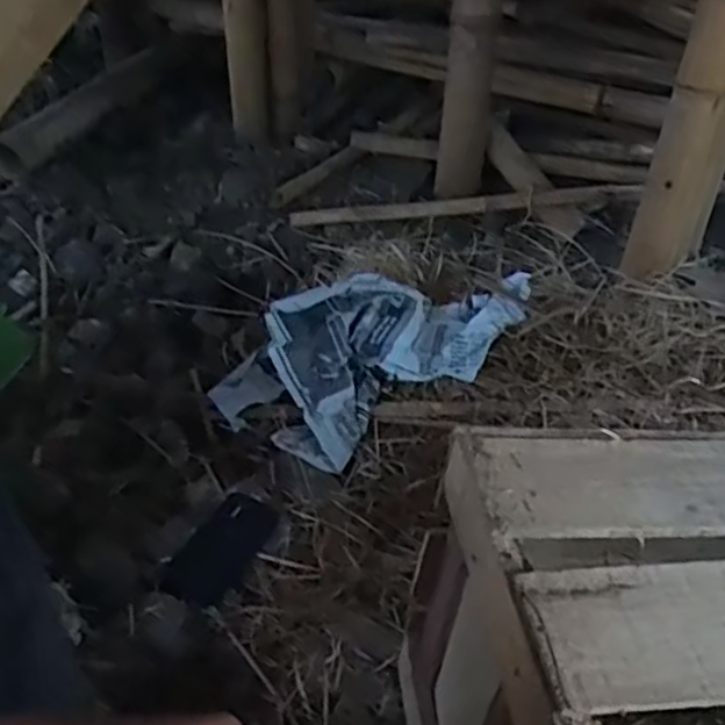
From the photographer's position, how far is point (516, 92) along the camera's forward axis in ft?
6.009

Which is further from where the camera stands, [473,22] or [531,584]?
[473,22]

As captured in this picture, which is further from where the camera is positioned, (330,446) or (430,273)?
(430,273)

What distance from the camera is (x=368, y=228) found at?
1635 millimetres

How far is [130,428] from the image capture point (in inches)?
42.64

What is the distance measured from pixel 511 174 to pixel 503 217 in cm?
10.7

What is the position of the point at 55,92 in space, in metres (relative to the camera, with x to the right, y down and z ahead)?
(-0.835, -0.734, 2.075)

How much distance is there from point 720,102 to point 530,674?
103.7cm

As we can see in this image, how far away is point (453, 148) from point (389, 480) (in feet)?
2.825

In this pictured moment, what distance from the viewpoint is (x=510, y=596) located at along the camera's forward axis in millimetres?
479

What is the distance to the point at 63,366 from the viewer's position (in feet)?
3.795

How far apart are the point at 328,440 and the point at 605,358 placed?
469 mm

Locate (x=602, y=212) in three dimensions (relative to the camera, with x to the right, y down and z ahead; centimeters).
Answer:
(55.3, -34.7, 175.8)

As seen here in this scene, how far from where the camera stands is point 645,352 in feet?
3.975

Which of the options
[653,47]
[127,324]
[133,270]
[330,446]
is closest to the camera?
[330,446]

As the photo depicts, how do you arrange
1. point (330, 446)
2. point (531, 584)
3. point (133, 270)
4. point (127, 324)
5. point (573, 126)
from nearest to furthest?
point (531, 584) → point (330, 446) → point (127, 324) → point (133, 270) → point (573, 126)

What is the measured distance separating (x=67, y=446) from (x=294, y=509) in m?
0.370

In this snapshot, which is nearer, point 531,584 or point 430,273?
point 531,584

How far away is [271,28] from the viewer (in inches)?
68.83

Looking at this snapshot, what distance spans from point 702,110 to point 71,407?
1.082 meters

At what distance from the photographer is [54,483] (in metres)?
1.082

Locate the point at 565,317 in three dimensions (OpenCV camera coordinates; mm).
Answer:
(340, -75, 1280)

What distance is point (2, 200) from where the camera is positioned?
1.597 m
